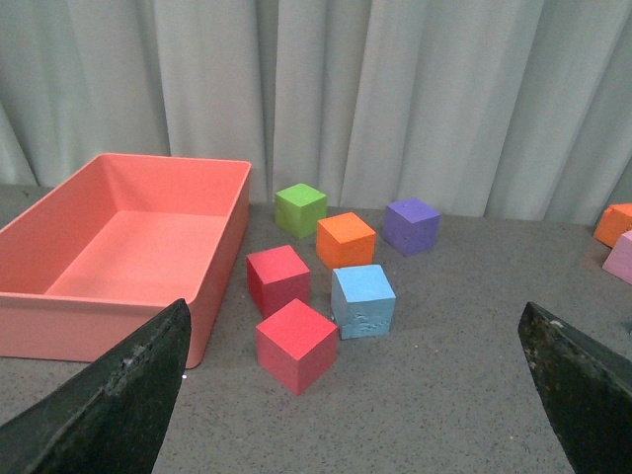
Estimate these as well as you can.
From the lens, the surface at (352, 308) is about 432 mm away.
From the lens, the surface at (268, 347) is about 392 mm away.
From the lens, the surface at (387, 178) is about 688 mm away.
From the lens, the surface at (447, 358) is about 446 mm away.
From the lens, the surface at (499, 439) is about 368 mm away.
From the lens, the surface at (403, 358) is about 442 mm away.
